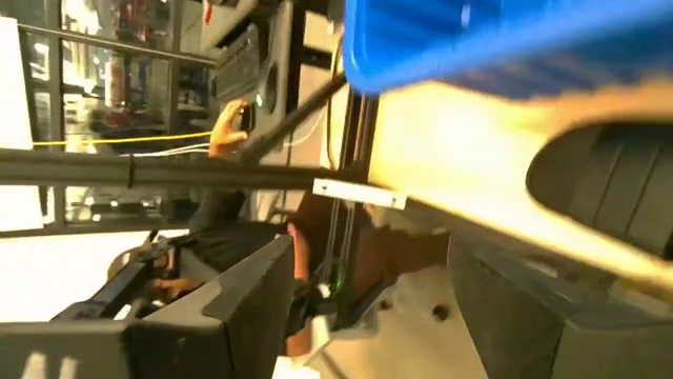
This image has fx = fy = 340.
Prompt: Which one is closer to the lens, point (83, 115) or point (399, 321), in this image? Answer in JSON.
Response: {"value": "point (399, 321)"}

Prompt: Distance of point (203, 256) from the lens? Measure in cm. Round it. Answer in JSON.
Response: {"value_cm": 71}

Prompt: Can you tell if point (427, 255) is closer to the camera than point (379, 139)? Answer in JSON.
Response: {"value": false}

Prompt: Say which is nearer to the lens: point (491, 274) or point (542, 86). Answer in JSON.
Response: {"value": "point (491, 274)"}

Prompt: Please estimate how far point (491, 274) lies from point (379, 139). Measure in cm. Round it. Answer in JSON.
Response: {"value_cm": 55}

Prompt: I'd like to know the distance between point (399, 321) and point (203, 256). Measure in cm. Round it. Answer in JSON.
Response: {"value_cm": 133}

